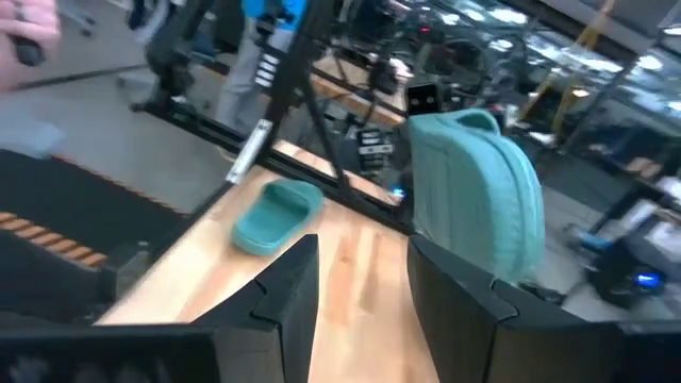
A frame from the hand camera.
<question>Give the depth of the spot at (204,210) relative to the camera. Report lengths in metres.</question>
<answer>roughly 0.593 metres</answer>
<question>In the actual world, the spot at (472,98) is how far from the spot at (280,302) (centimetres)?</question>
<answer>roughly 47.1 centimetres</answer>
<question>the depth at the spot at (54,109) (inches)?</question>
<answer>roughly 84.1 inches</answer>
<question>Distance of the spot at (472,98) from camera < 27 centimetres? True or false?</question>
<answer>false</answer>
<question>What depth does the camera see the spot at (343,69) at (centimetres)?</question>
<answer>roughly 202.0 centimetres</answer>
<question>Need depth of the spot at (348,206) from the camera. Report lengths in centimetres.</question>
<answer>roughly 80.6 centimetres</answer>
